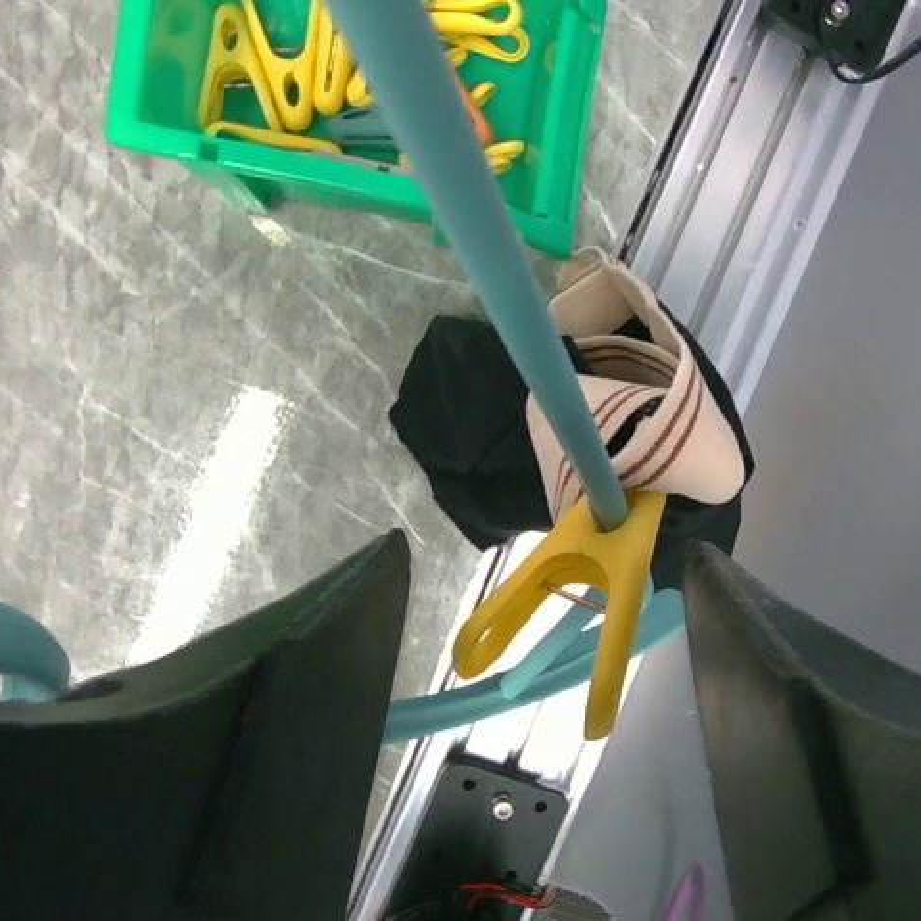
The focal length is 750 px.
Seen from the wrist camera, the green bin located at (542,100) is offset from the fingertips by 1.2cm left.
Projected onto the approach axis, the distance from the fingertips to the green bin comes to 26.1cm.
